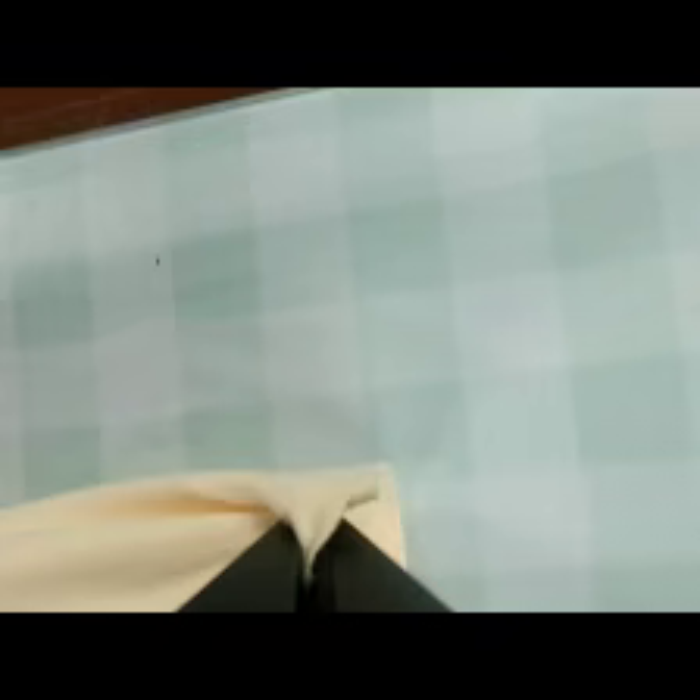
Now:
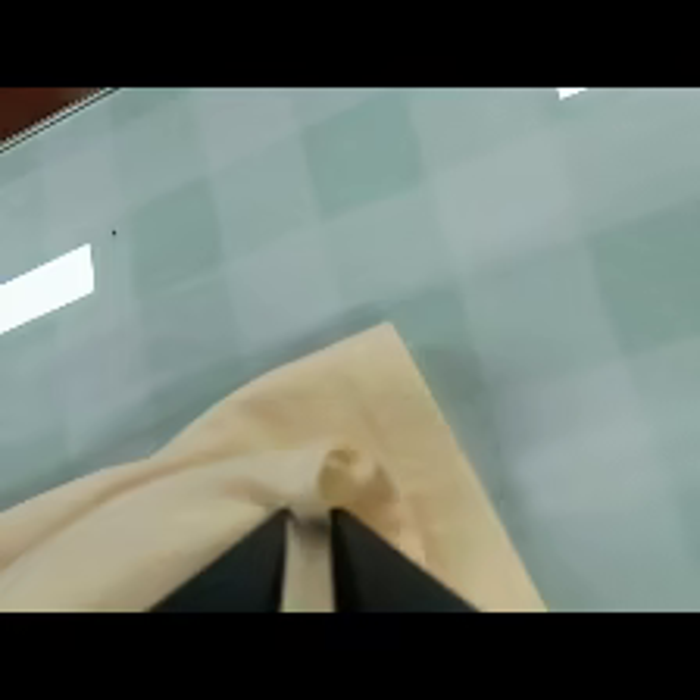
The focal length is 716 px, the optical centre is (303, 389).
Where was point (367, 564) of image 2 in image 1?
on the gripper
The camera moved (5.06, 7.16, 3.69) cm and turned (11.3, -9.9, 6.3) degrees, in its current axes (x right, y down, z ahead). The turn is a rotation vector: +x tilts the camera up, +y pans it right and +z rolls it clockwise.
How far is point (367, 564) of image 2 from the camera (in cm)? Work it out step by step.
Same point in image 1: it moves with the camera, so can't triangulate
Depth ~ 15.5 cm
